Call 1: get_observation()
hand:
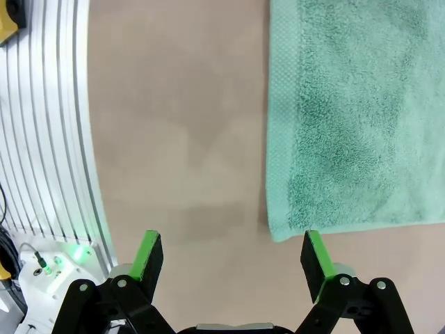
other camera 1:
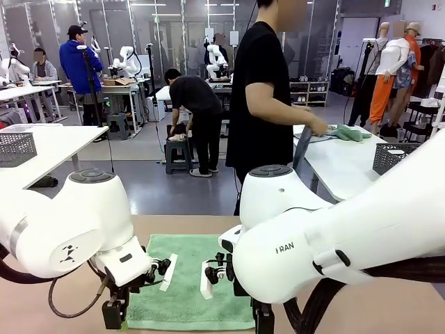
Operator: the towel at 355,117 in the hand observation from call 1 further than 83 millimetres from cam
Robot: Yes.
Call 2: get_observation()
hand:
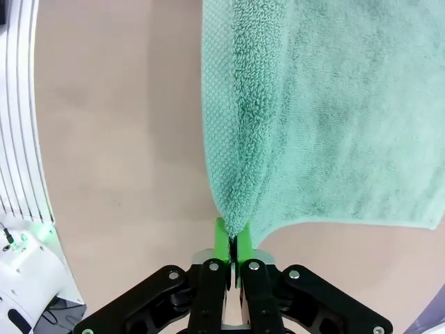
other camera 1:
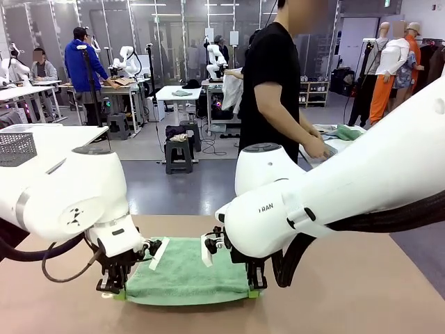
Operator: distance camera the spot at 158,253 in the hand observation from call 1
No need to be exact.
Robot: Somewhere near 122 millimetres.
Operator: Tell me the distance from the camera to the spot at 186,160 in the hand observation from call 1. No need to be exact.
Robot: I'd say 176 millimetres.
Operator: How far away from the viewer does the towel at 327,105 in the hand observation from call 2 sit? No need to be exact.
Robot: 164 millimetres.
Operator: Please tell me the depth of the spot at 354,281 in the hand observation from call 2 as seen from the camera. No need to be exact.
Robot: Somewhere near 261 millimetres.
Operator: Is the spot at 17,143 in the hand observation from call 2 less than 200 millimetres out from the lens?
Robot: No.
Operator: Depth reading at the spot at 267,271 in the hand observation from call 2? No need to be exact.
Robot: Maybe 99 millimetres.
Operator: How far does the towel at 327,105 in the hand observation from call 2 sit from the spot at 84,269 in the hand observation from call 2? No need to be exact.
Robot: It comes to 302 millimetres.
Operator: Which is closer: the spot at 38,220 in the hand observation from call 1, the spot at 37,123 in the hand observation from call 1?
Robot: The spot at 37,123 in the hand observation from call 1 is closer.
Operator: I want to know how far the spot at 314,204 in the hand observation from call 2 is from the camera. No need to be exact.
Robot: About 197 millimetres from the camera.
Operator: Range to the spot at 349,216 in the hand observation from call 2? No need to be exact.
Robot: Looks like 216 millimetres.
